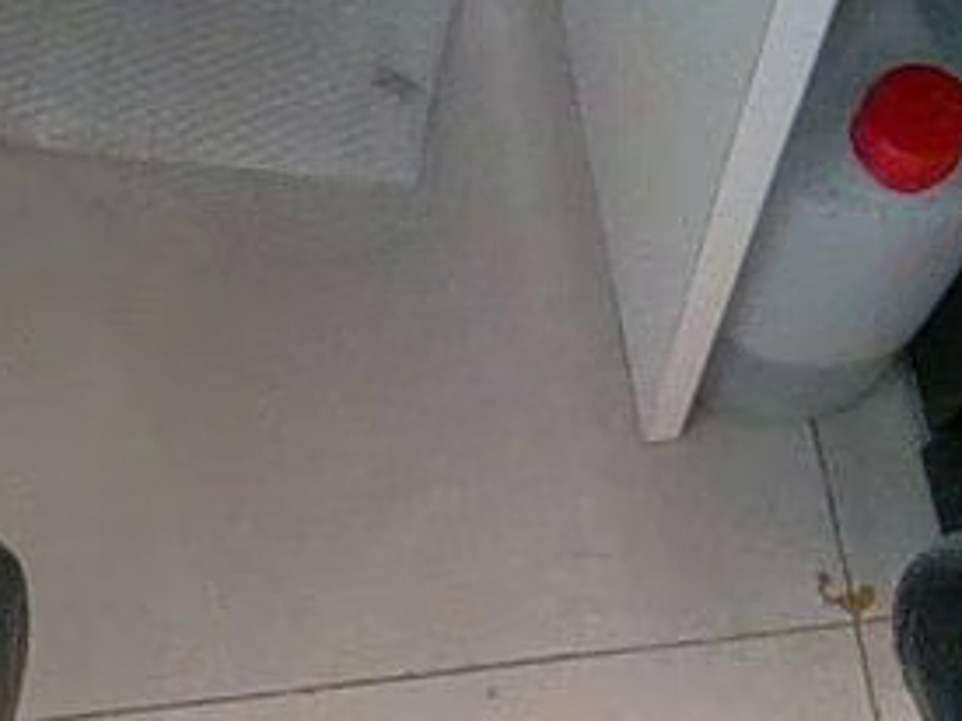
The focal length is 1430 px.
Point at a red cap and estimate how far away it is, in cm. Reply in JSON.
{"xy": [911, 127], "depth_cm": 50.5}
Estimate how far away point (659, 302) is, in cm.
62.4
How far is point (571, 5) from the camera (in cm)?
73.4
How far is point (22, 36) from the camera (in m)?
0.814
